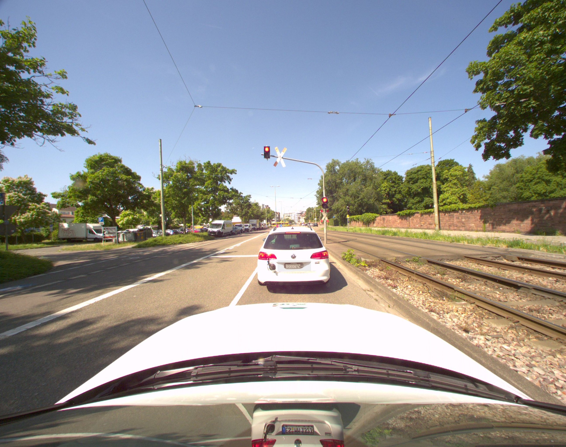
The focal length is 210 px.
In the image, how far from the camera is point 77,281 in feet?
21.2

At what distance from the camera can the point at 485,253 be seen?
7990 mm

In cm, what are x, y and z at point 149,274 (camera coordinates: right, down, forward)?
(-443, 165, 683)

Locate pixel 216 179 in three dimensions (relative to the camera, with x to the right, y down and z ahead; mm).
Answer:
(-11471, -6872, 34392)

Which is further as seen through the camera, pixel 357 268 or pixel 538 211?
pixel 538 211

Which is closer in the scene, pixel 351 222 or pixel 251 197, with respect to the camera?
pixel 351 222

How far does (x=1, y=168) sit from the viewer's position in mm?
13437

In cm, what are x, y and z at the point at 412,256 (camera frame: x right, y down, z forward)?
(459, 125, 774)

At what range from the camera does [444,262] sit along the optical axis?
7.38m

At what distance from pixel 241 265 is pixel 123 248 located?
17.0 m

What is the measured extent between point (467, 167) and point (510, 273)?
81049 millimetres

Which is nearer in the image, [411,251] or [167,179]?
[411,251]

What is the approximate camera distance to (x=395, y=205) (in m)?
78.9

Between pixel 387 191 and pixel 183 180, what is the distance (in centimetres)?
6706

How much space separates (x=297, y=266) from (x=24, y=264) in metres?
11.6

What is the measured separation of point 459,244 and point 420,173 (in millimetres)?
77668

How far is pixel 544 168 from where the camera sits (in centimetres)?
1178

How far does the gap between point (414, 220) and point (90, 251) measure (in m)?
33.0

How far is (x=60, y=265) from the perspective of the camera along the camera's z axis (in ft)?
35.6

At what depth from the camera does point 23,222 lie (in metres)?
26.8

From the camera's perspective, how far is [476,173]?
72927 millimetres

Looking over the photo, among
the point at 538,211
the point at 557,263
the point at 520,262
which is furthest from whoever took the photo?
the point at 538,211

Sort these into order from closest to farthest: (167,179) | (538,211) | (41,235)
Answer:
1. (538,211)
2. (167,179)
3. (41,235)
